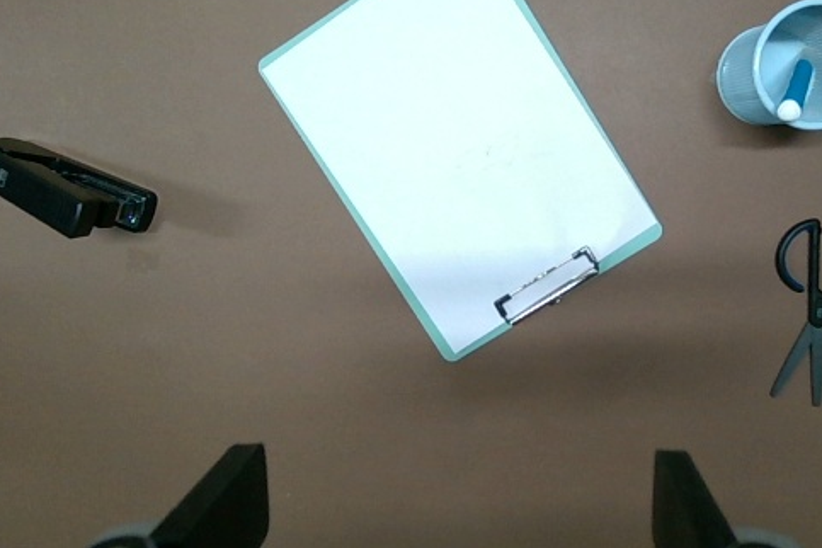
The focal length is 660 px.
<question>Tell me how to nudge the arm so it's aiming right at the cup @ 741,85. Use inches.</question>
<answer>right by 7.4, up by 4.9</answer>
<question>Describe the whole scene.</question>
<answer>A clipboard holding white paper lies at an angle on a brown surface, with a black stapler to its left. To its right are a light blue pen cup with a marker in it and a pair of black-handled scissors. Two dark gripper fingers show at the bottom edge.</answer>
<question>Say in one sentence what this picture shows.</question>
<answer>Several office supplies are spread out on a plain brown surface, seen from above.</answer>
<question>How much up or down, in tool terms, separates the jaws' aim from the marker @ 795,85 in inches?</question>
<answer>up by 4.9</answer>
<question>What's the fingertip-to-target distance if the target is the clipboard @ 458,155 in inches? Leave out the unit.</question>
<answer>16.4</answer>
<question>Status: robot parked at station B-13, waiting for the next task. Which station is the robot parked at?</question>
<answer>The robot is parked at station B-13.</answer>
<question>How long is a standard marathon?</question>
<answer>A standard marathon is about 42.2 kilometres long.</answer>
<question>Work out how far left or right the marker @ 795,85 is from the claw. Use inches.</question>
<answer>right by 8.6</answer>
